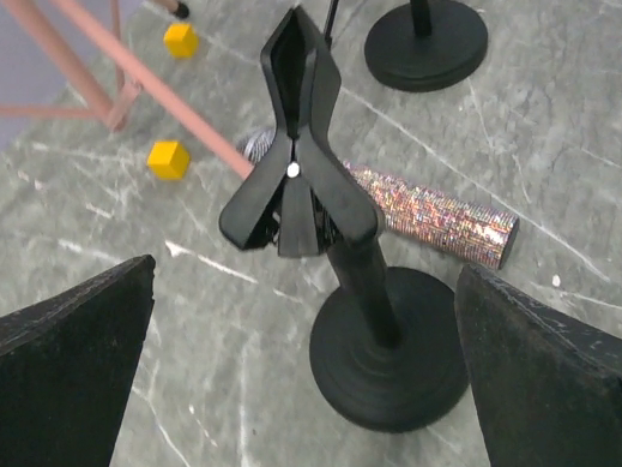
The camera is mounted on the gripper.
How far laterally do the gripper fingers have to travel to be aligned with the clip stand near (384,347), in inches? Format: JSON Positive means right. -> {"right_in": 1.7}
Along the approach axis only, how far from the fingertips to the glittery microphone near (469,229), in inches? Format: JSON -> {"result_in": 5.0}
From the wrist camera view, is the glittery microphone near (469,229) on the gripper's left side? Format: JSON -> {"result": false}
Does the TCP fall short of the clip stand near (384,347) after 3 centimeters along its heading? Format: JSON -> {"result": true}
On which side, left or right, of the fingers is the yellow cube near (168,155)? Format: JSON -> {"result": "left"}
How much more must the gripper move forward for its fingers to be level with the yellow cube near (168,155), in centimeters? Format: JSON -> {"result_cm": 25.2}
